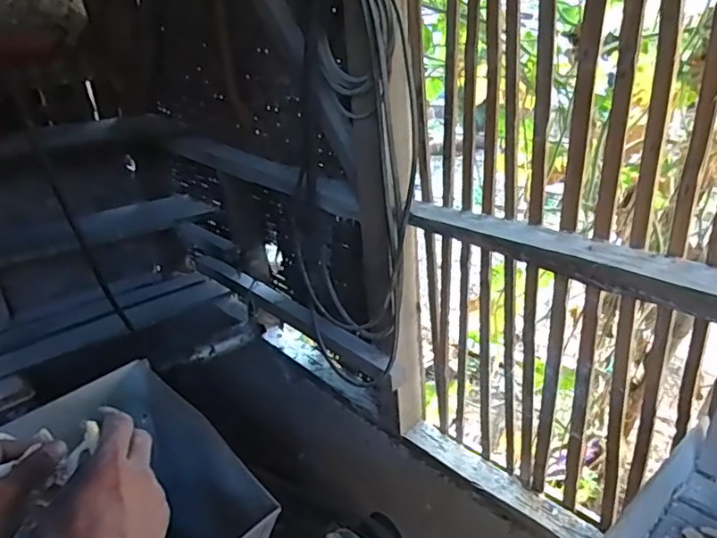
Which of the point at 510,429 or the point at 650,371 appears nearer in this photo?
the point at 650,371

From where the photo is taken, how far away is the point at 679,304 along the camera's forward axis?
2.401ft

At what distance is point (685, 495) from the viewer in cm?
73.2

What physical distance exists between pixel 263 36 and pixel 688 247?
3.305ft

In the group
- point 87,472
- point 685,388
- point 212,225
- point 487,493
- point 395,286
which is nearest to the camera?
point 87,472

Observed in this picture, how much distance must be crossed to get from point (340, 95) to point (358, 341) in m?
0.575

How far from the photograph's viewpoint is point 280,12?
1.201 metres

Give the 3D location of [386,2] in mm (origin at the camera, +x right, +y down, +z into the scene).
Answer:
(47, -434, 881)

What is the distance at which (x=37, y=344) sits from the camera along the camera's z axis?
1740 millimetres

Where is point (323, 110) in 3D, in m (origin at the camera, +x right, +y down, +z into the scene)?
(-0.070, -0.329, 1.130)

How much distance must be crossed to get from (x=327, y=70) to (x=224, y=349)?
87.3cm

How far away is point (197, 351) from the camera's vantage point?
155.0 centimetres

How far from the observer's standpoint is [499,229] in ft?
3.082

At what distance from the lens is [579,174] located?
2.823ft

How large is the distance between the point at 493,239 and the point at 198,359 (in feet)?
3.128

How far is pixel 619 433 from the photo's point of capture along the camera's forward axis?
0.973 meters

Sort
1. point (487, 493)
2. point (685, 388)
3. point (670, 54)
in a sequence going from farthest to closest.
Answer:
point (487, 493)
point (685, 388)
point (670, 54)

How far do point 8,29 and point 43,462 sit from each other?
479mm

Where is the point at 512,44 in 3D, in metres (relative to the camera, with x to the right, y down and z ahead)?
(0.250, -0.365, 0.865)

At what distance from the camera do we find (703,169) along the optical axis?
72.7 centimetres

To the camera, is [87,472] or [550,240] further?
[550,240]

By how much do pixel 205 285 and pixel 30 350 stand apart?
0.586 meters

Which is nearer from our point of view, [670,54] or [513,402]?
[670,54]
